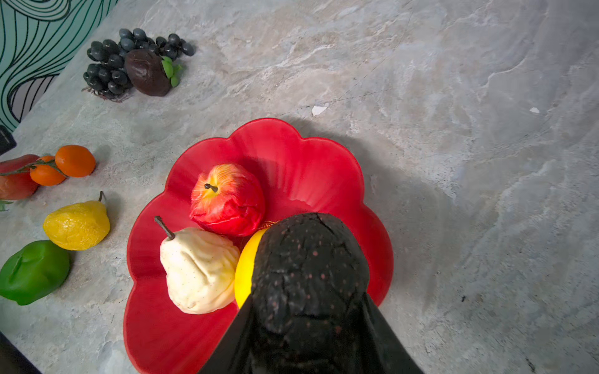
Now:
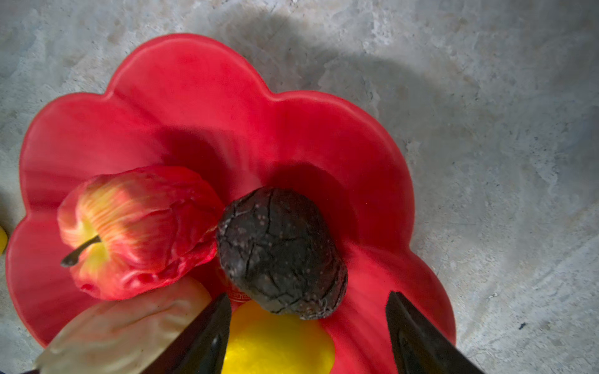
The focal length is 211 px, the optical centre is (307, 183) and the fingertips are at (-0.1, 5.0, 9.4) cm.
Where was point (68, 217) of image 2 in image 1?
[205, 175]
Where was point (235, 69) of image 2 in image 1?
[287, 131]
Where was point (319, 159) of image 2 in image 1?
[321, 175]
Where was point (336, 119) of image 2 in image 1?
[329, 148]
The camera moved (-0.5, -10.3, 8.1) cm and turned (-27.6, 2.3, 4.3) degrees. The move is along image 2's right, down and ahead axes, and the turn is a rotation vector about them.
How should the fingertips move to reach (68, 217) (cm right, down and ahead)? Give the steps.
Same point in image 1: (205, 175)
Lens distortion: small
Corrected for the turn = (205, 175) rotated by (27.6, -2.3, -4.3) degrees = (174, 71)
Disparity in y = 71 − 217 = -146 px
Pixels from centre = 71 − 183 = -112 px
Depth = (focal length × move down − pixels from centre × move ahead) / disparity = (211 × (-10.3) − (-112) × 8.1) / (-146) = (-2173.3 − (-907.2)) / (-146) = -1266.1 / (-146) = 8.7 cm
Right of the camera = (x − centre x) × depth / focal length = (68 − 307) × 8.7 / 211 = -9.9 cm
Down from the camera = (y − centre y) × depth / focal length = (217 − 183) × 8.7 / 211 = 1.4 cm
Offset = (right, down, depth) − fingertips = (-9.9, 1.4, 8.7) − (-0.1, 5.0, 9.4) = (-9.8, -3.6, -0.7) cm
Between the fingers? no
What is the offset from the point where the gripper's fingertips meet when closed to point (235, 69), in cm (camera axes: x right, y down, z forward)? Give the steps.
Same point in image 1: (287, 131)
Lens distortion: small
Corrected for the turn = (287, 131) rotated by (27.6, -2.3, -4.3) degrees = (261, -1)
Disparity in y = -1 − 69 = -70 px
Pixels from centre = -1 − 183 = -184 px
Depth = (focal length × move down − pixels from centre × move ahead) / disparity = (211 × (-10.3) − (-184) × 8.1) / (-70) = (-2173.3 − (-1490.4)) / (-70) = -682.9 / (-70) = 9.8 cm
Right of the camera ≈ -3.4 cm
Down from the camera ≈ -4.9 cm
Offset = (right, down, depth) − fingertips = (-3.4, -4.9, 9.8) − (-0.1, 5.0, 9.4) = (-3.3, -9.9, 0.4) cm
Between the fingers? no
